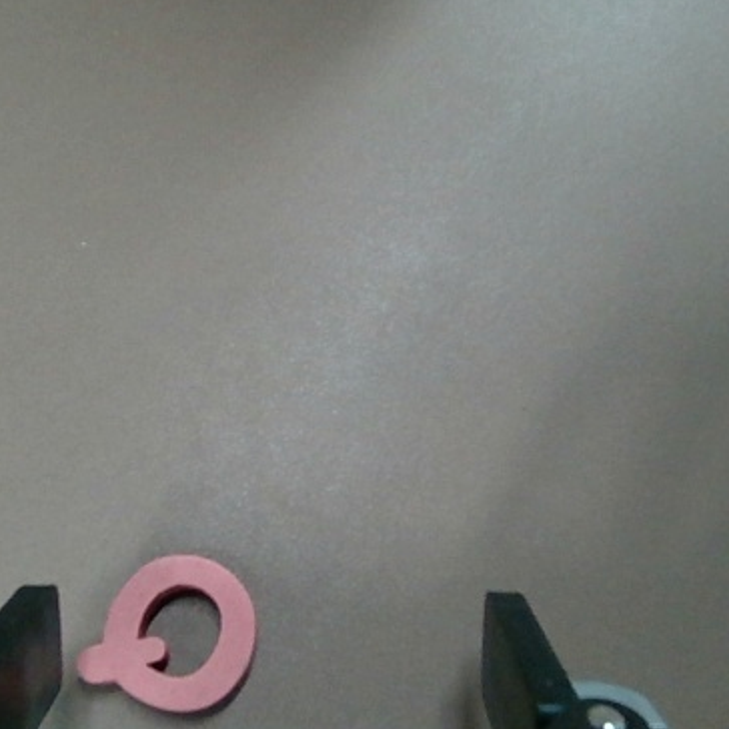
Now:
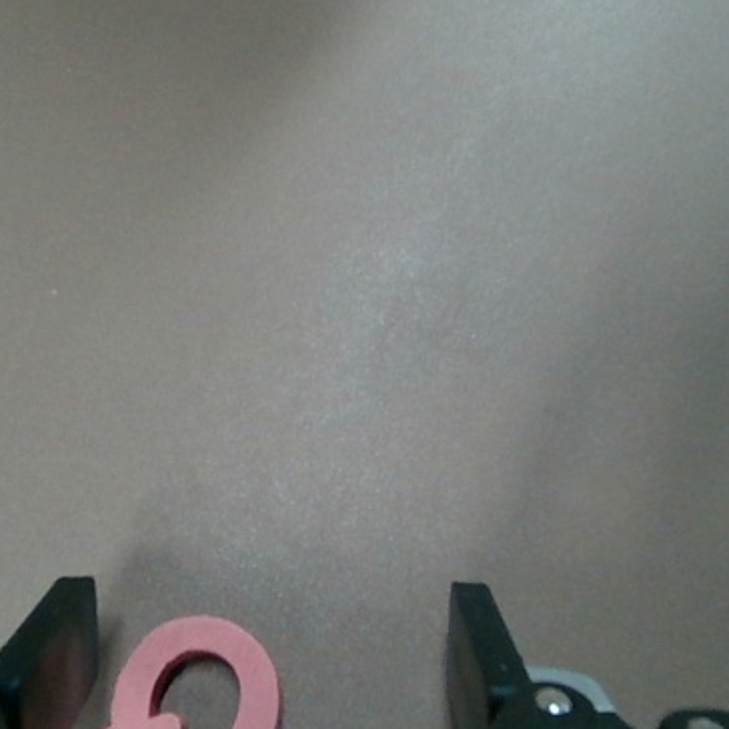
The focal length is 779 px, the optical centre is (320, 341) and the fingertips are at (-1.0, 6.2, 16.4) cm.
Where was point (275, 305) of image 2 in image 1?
[288, 282]
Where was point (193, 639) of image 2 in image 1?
[183, 575]
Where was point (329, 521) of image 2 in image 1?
[315, 485]
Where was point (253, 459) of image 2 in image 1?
[252, 421]
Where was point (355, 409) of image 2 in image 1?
[350, 387]
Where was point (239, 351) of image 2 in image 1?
[250, 320]
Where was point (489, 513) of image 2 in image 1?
[460, 495]
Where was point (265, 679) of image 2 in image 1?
[244, 618]
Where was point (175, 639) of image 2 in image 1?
[166, 573]
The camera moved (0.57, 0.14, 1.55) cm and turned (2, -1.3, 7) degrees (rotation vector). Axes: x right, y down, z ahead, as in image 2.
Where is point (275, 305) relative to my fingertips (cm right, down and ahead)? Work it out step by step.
In image 1: (288, 282)
Lens distortion: small
Without the rotation = (288, 282) rotated by (-2, 1.3, -7) degrees = (300, 313)
Shift in x = 300 − 275 = 25 px
Pixels from centre = 300 − 320 = -20 px
Depth = (focal length × move right − pixels from centre × move ahead) ÷ shift = (779 × 0.57 − (-20) × 1.55) ÷ 25 = (444.03 − (-31)) ÷ 25 = 475.03 ÷ 25 = 19.0 cm
Right of the camera = (x − centre x) × depth ÷ focal length = (275 − 320) × 19.0 ÷ 779 = -1.1 cm
Down from the camera = (y − centre y) × depth ÷ focal length = (305 − 341) × 19.0 ÷ 779 = -0.9 cm
Offset = (right, down, depth) − fingertips = (-1.1, -0.9, 19.0) − (-1.0, 6.2, 16.4) = (-0.1, -7.1, 2.6) cm
Between the fingers? no
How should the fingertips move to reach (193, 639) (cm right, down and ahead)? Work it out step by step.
In image 1: (183, 575)
Lens distortion: small
Without the rotation = (183, 575) rotated by (-2, 1.3, -7) degrees = (231, 618)
Shift in x = 231 − 193 = 38 px
Pixels from centre = 231 − 320 = -89 px
Depth = (focal length × move right − pixels from centre × move ahead) ÷ shift = (779 × 0.57 − (-89) × 1.55) ÷ 38 = (444.03 − (-137.95)) ÷ 38 = 581.98 ÷ 38 = 15.3 cm
Right of the camera = (x − centre x) × depth ÷ focal length = (193 − 320) × 15.3 ÷ 779 = -2.5 cm
Down from the camera = (y − centre y) × depth ÷ focal length = (639 − 341) × 15.3 ÷ 779 = 5.9 cm
Offset = (right, down, depth) − fingertips = (-2.5, 5.9, 15.3) − (-1.0, 6.2, 16.4) = (-1.5, -0.3, -1.1) cm
Between the fingers? yes
